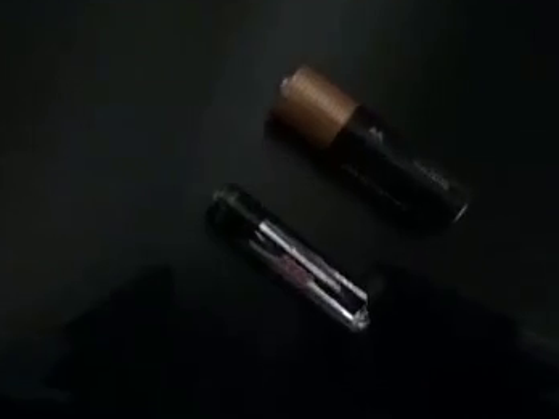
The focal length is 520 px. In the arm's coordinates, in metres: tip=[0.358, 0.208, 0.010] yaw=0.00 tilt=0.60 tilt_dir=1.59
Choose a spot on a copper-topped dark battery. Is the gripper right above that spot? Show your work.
Copper-topped dark battery: at (365, 159)
Going straight down, the gripper lands at: (261, 284)
Error right in the picture ≈ 0.024 m
Error up in the picture ≈ 0.028 m
Picture right, in the arm's axes = (cos(yaw), sin(yaw)) = (cos(0.00), sin(0.00)) = (1.000, 0.000)
Picture up, in the arm's axes = (-sin(yaw), cos(yaw)) = (0.000, 1.000)
Move = error right · picture right + error up · picture up = 0.024 · (1.000, 0.000) + 0.028 · (0.000, 1.000) = (0.024, 0.028) m
Target = tip + move = (0.358, 0.208) + (0.024, 0.028) = (0.382, 0.236) m
Length of the move = √(0.024² + 0.028²) = 0.037 m
Lined up (within 0.02 m)? 0.037 ≥ 0.02, so no
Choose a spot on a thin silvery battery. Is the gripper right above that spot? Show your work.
Thin silvery battery: at (291, 257)
Going straight down, the gripper lands at: (261, 284)
Error right in the picture ≈ 0.006 m
Error up in the picture ≈ 0.005 m
Picture right, in the arm's axes = (cos(yaw), sin(yaw)) = (cos(0.00), sin(0.00)) = (1.000, 0.000)
Picture up, in the arm's axes = (-sin(yaw), cos(yaw)) = (0.000, 1.000)
Move = error right · picture right + error up · picture up = 0.006 · (1.000, 0.000) + 0.005 · (0.000, 1.000) = (0.006, 0.005) m
Target = tip + move = (0.358, 0.208) + (0.006, 0.005) = (0.364, 0.213) m
Length of the move = √(0.006² + 0.005²) = 0.008 m
Lined up (within 0.02 m)? 0.008 < 0.02, so yes
